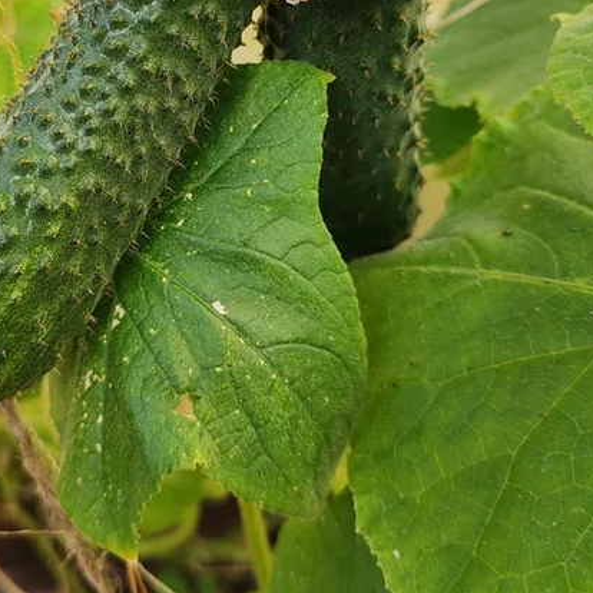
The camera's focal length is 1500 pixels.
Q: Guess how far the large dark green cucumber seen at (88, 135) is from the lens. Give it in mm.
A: 269mm
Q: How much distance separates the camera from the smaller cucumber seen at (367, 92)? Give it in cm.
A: 30.3cm
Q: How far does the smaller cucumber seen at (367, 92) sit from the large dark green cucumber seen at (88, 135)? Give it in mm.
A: 64mm
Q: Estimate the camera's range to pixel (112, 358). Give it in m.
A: 0.284m
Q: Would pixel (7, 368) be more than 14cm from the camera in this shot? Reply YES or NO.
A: YES
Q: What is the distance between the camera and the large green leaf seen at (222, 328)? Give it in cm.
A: 27.3cm
